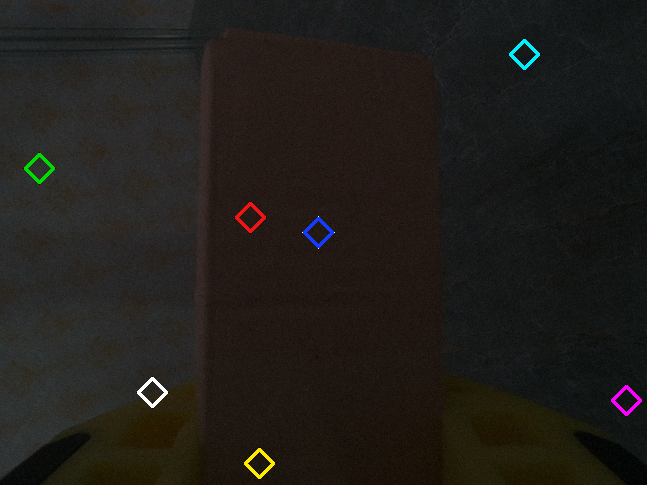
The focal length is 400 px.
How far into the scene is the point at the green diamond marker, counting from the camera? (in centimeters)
roughly 67.1 cm
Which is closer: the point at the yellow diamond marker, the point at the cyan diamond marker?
the point at the yellow diamond marker
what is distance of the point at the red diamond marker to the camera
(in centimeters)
roughly 6.5 cm
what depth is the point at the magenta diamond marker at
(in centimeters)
roughly 18.0 cm
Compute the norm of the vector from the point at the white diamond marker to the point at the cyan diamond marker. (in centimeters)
roughly 79.2 cm
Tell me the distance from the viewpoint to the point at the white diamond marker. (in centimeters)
roughly 73.9 cm
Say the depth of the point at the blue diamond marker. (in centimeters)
roughly 6.7 cm
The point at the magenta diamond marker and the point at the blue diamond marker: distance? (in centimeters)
roughly 19.4 cm
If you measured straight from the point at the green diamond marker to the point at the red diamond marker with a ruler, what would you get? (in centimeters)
roughly 78.2 cm
